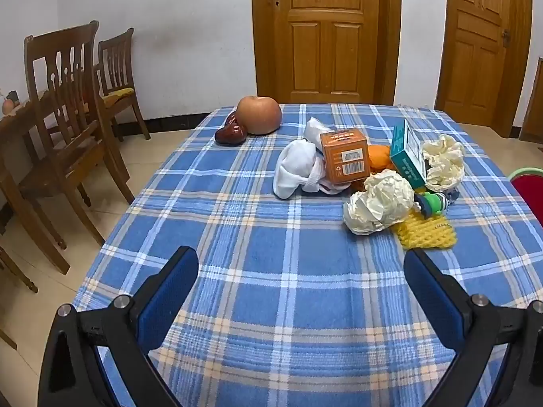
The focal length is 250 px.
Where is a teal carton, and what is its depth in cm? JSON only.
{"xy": [406, 154], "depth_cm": 22.9}
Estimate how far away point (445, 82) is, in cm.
151.0
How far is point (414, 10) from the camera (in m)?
1.215
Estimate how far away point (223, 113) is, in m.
0.504
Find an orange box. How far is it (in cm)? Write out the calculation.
Location: (344, 147)
Opposite edges: (324, 159), (367, 152)
Size in pixels = sqrt((367 - 324)^2 + (159 - 152)^2) = 44 px
Real size ≈ 4.4 cm
Depth = focal length * real size / size in pixels = 250 * 4.4 / 44 = 25.0 cm
